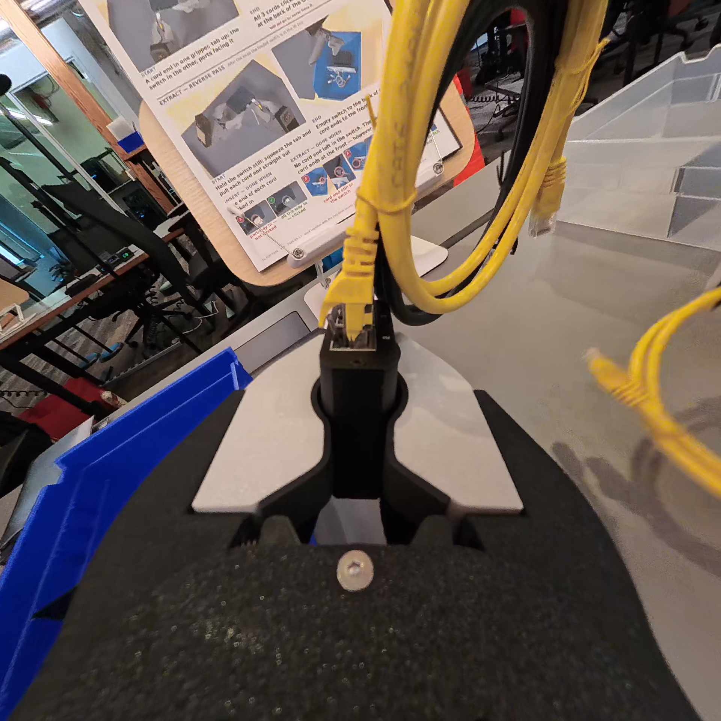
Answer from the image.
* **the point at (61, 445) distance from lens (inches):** 19
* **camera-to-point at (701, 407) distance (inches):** 8
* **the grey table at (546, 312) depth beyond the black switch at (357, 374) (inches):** 9
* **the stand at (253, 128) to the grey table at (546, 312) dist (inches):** 15
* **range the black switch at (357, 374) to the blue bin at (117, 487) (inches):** 16
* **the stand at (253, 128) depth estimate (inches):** 13
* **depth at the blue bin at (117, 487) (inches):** 13
